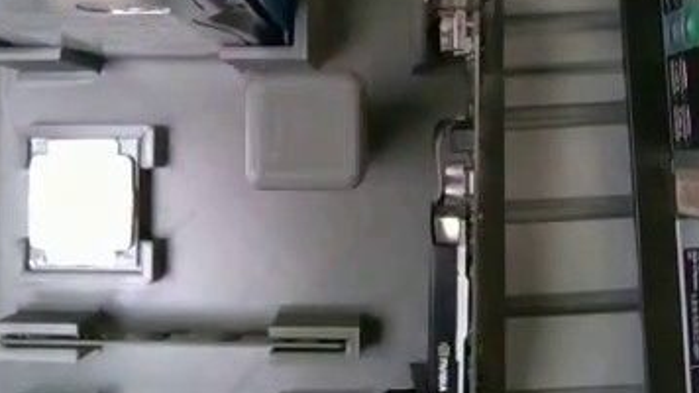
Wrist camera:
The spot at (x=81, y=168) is 20 mm above the work surface.
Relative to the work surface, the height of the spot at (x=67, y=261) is 19 mm.
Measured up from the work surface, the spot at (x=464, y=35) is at 83 mm.
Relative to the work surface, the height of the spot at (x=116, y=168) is 20 mm.
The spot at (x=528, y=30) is 0 mm above the work surface.
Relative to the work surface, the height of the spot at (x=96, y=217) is 20 mm.
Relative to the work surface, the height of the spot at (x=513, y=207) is 0 mm.
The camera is 330 mm above the work surface.
